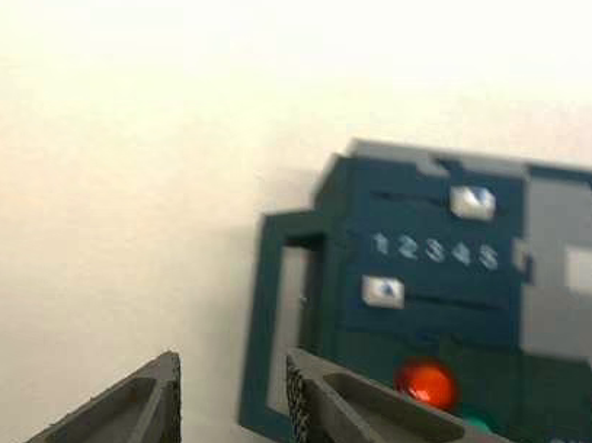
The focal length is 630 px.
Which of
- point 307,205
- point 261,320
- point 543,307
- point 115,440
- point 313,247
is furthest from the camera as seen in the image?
point 307,205

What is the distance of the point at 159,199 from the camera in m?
0.442

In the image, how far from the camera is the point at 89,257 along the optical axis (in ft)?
1.390

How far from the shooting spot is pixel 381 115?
0.483 m

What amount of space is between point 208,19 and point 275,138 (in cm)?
10.8

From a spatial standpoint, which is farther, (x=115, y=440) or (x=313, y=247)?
(x=313, y=247)

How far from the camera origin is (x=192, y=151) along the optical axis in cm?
45.5

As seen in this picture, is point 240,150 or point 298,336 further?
point 240,150

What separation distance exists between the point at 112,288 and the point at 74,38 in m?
0.195

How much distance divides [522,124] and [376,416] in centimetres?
43.6

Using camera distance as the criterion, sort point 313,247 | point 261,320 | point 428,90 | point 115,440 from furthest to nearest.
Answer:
point 428,90, point 313,247, point 261,320, point 115,440

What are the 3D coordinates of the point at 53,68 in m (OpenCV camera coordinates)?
(-0.181, -0.115, 0.456)

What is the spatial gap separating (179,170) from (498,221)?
8.34 inches

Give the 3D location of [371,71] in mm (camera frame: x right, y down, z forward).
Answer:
(53, -111, 491)

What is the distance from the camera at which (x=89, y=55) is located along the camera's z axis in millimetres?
463

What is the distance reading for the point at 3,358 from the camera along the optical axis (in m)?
0.397

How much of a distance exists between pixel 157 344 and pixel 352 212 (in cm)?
16.0

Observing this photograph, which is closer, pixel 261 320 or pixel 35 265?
pixel 261 320

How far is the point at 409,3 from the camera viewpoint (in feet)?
1.676

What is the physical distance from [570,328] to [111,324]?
278 millimetres

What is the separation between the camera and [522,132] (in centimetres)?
49.5

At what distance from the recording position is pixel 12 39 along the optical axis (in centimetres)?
45.8

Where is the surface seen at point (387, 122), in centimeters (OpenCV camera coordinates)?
(6.4, -7.1, 48.2)
